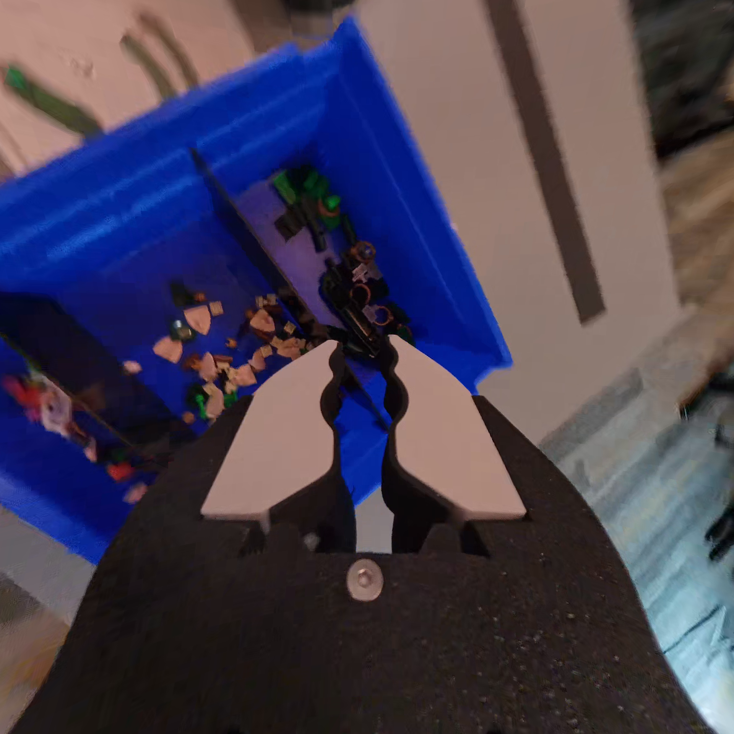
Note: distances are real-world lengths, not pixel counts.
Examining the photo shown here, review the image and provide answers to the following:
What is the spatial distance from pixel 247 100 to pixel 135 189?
69 mm

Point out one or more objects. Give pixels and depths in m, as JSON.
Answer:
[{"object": "blue divided bin", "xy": [159, 179], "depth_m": 0.154}]

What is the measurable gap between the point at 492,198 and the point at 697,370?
219.8 centimetres

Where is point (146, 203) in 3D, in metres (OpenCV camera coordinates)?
(-0.119, -0.088, 0.166)

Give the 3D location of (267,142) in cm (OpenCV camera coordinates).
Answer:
(-6.1, -13.6, 18.6)

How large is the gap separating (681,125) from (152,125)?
2157 millimetres

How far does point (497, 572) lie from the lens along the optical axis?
0.050m

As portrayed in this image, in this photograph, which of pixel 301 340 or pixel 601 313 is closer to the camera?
pixel 301 340

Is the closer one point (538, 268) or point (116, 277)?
point (116, 277)

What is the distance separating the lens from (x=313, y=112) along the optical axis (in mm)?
189

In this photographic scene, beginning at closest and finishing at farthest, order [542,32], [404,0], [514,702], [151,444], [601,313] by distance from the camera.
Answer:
1. [514,702]
2. [151,444]
3. [404,0]
4. [542,32]
5. [601,313]

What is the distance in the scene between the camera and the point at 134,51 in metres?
0.202

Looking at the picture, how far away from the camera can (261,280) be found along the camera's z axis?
0.795 ft

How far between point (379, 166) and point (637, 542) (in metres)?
2.435

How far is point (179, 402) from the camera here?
0.767 feet

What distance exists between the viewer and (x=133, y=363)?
0.219m

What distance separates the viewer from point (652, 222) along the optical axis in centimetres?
40.1

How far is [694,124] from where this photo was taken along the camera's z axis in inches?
54.84
